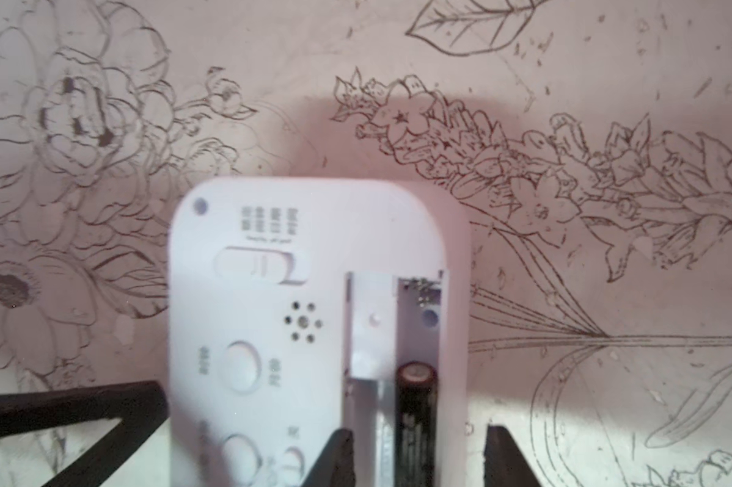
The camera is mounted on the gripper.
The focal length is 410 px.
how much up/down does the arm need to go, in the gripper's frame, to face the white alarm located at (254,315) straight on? 0.022 metres up
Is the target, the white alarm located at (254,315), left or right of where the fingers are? left
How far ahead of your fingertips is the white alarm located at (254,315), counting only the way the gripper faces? 0.019 metres
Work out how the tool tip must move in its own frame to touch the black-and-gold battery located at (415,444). 0.001 metres to the left / 0.001 metres up / 0.002 metres forward
